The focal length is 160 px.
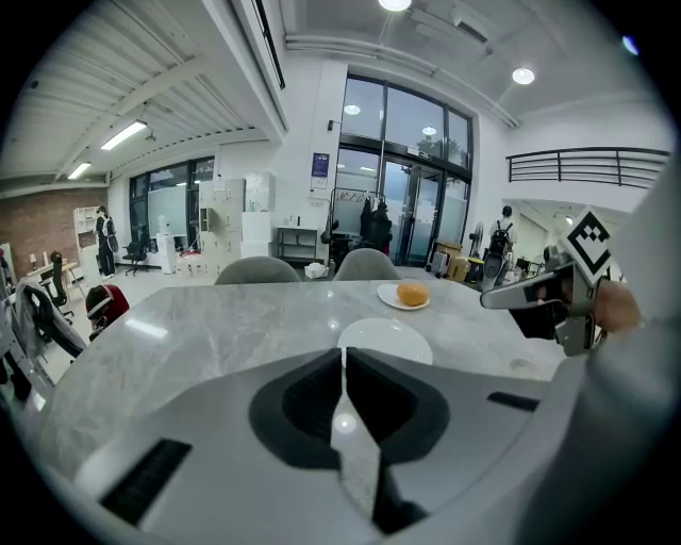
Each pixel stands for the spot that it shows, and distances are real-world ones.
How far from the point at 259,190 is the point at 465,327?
3085mm

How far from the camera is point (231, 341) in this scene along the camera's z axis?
238 millimetres

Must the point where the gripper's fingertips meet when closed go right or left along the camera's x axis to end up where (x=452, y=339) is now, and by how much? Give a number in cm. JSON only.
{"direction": "right", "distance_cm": 23.1}

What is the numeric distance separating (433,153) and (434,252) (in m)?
2.46

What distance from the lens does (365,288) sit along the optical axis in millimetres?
507

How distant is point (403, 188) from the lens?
333.9 centimetres

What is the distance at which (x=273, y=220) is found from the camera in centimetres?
271.6

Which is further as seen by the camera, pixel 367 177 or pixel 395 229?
pixel 395 229

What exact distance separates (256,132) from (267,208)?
5.134 feet

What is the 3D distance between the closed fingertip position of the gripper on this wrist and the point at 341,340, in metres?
0.17

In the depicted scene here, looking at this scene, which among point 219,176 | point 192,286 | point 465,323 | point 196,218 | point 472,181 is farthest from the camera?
point 472,181

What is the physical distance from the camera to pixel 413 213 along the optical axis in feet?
11.47

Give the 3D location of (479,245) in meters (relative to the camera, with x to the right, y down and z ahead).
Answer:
(3.424, -0.635, 3.276)

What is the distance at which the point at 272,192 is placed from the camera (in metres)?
2.61

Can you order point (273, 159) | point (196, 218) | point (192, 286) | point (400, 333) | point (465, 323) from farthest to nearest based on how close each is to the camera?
point (196, 218), point (273, 159), point (192, 286), point (465, 323), point (400, 333)

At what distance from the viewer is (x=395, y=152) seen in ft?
9.73

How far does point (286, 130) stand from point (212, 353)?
3622mm

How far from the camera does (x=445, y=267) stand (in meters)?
3.35

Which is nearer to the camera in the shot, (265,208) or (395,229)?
(265,208)

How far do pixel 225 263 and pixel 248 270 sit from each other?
2.77 meters

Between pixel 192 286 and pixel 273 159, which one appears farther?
pixel 273 159

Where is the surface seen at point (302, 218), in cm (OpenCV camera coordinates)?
(-75.0, -99.8, 295.3)

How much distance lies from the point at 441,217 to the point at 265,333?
4394mm

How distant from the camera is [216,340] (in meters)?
0.23

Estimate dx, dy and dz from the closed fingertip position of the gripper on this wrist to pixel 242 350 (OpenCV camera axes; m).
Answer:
(-0.172, 0.078, 0.114)

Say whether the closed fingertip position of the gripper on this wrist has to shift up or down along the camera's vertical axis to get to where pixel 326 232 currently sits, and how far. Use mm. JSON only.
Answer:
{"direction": "up", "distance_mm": 776}

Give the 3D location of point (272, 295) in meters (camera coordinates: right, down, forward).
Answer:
(-0.187, 0.067, 0.414)
